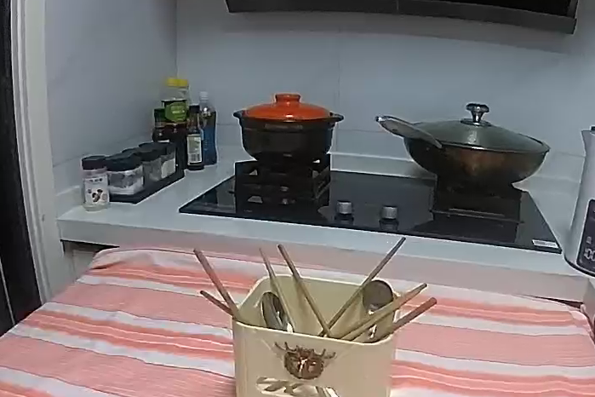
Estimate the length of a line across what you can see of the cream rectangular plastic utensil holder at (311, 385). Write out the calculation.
True size: about 16.0 cm
Opposite edges: (233, 341), (391, 374)
Size in the image = sqrt((391 - 233)^2 + (374 - 341)^2) = 161 px
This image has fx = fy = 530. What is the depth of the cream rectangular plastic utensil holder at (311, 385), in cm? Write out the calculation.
Depth = focal length * true size / size in the image = 530 * 16.0 / 161 = 52.7 cm
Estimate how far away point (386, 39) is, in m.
1.273
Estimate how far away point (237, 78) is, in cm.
140.2
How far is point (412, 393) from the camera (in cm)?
60.9
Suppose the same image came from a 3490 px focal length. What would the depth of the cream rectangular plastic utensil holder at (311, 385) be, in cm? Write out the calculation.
Depth = focal length * true size / size in the image = 3490 * 16.0 / 161 = 346.8 cm
